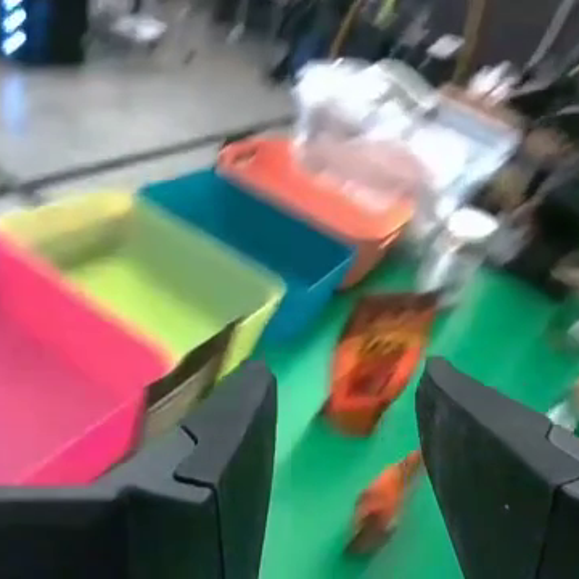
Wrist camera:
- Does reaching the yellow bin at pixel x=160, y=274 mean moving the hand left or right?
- Left, as far as I can tell.
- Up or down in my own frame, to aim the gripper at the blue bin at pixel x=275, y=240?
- Go down.
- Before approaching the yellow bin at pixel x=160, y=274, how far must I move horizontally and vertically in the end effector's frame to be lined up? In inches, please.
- It's 5.1 inches left and 3.3 inches down.
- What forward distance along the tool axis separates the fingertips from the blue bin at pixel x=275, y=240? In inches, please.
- I'd say 17.0 inches.
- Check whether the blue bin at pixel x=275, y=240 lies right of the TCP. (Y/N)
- N.
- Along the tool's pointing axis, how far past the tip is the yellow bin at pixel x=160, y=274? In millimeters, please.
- Around 337 millimeters forward.
